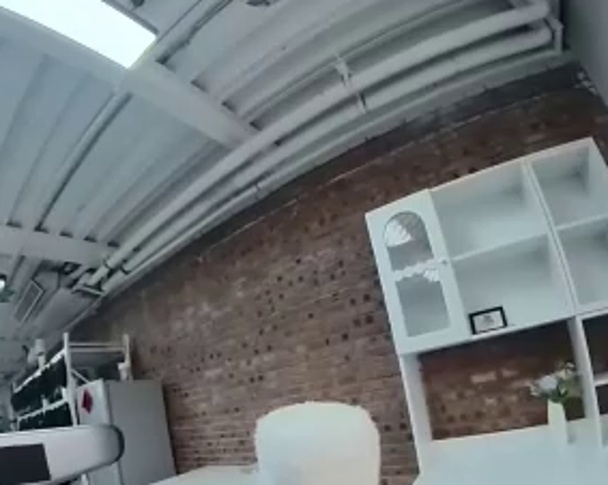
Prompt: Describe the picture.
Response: A tilted view of a room with a brick wall, a white ceiling with pipes, a pale rounded chair back, and a white shelving unit on the right.

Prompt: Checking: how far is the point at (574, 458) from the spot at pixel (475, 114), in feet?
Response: 5.6 feet.

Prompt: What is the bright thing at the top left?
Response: A ceiling light

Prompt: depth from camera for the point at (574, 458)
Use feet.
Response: 2.3 feet.

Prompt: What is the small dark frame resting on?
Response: The small dark frame is on a shelf of the white cabinet.

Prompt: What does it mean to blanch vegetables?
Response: Boil briefly, then cool in ice water

